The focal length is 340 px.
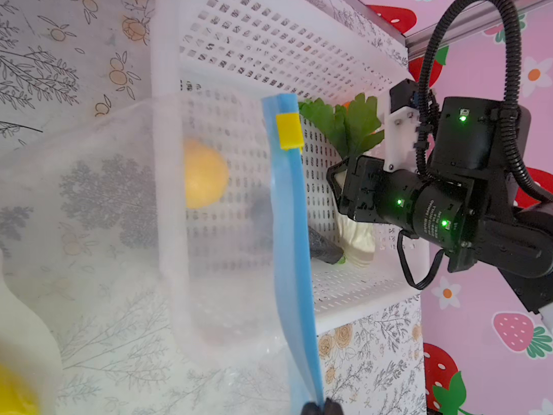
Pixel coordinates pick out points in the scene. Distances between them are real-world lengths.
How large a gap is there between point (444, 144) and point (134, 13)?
286mm

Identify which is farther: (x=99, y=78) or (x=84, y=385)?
(x=99, y=78)

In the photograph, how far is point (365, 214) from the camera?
0.371 meters

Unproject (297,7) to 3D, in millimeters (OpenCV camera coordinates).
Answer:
(20, -159, 299)

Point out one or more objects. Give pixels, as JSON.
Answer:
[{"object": "blue zipper", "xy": [290, 232]}]

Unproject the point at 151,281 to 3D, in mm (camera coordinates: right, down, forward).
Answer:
(-105, 60, 307)

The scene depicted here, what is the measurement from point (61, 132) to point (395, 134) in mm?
301

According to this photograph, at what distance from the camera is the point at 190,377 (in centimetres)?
32.1

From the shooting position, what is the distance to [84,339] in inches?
10.75

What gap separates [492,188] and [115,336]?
1.053 ft

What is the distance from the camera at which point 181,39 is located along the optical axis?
310 millimetres

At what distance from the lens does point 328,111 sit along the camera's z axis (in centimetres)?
43.9

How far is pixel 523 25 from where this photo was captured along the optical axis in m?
0.554

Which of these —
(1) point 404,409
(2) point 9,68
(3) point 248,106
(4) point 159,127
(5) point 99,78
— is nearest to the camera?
(4) point 159,127

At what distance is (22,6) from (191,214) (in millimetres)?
179

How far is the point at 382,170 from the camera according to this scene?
36.5cm

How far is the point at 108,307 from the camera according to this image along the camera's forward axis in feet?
0.937

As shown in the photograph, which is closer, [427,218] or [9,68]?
[9,68]
